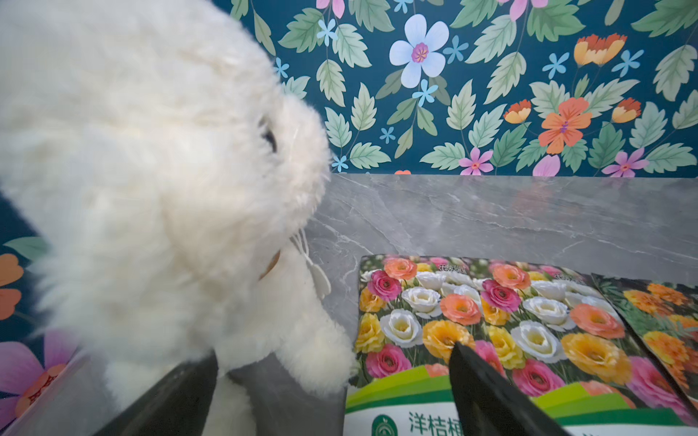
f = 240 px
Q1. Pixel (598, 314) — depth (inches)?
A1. approx. 8.5 inches

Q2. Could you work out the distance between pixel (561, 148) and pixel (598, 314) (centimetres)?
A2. approx. 33.1 centimetres

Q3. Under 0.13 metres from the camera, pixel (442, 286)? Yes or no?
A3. no

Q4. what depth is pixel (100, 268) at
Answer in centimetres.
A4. approx. 5.6 centimetres

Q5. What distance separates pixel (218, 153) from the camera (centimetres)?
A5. approx. 7.0 centimetres

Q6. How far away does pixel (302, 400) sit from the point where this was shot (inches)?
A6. approx. 6.9 inches

